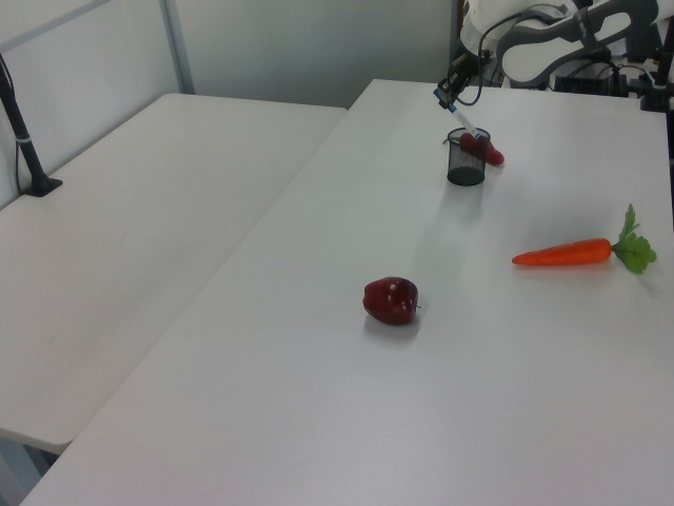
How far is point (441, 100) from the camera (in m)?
1.348
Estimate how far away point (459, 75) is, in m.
1.253
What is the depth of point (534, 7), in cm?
108.4
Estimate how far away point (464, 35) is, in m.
1.184
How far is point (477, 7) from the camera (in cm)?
114.0
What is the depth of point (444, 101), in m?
1.343
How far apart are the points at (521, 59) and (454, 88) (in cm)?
26.6
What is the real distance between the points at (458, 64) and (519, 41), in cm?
21.0
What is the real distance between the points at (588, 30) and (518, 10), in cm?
15.9
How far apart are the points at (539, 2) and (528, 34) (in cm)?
9.3
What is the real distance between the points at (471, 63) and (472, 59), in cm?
1.0
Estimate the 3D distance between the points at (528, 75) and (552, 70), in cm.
3.8
